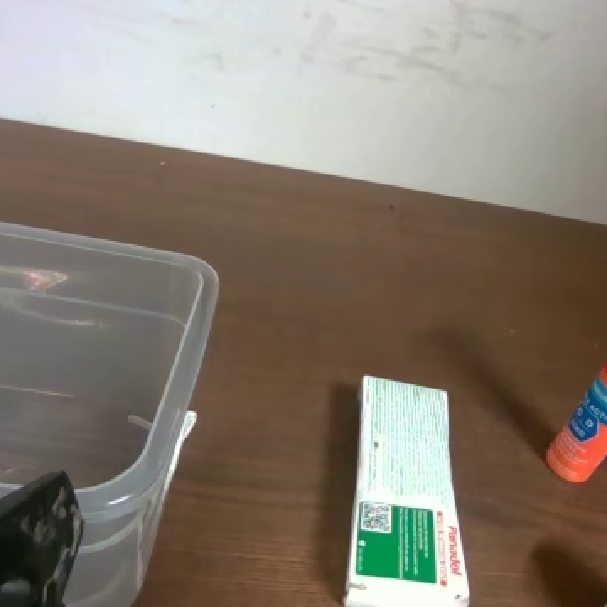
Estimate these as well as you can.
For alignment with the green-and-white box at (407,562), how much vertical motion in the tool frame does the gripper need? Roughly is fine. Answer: Down 123 mm
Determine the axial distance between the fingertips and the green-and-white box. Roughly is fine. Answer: 91 mm
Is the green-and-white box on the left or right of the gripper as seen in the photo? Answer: Right
